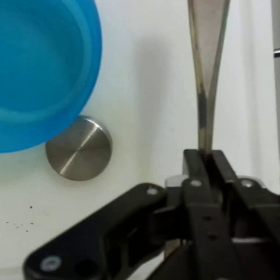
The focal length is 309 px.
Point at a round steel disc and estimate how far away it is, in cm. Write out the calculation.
Position in the image: (79, 149)
Endpoints: (56, 172), (107, 130)
Size in pixels = √((107 - 56)² + (172 - 130)²) = 66 px
Actual size ≈ 4.5 cm
Depth = focal length · actual size / size in pixels = 309 · 4.5 / 66 = 21.1 cm
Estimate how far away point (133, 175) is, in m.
0.23
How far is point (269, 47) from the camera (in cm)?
21.1
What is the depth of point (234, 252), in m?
0.08
